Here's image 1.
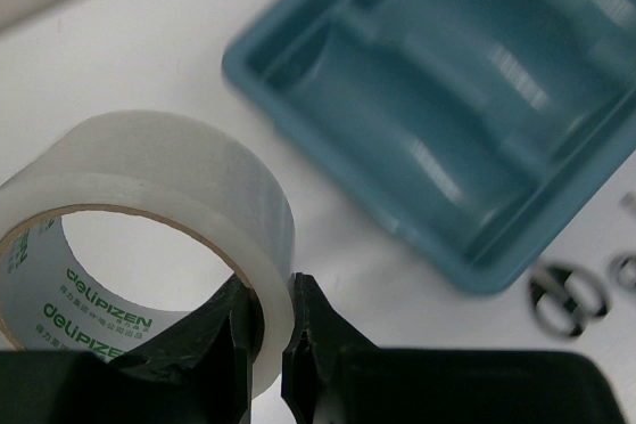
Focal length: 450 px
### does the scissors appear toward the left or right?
Right.

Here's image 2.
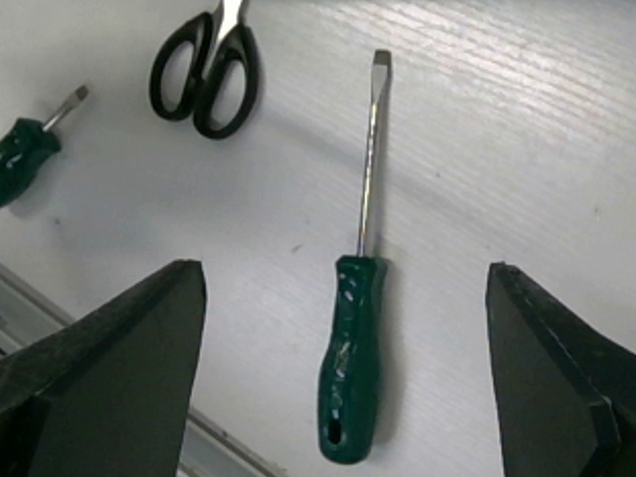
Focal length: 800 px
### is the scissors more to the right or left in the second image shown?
Left.

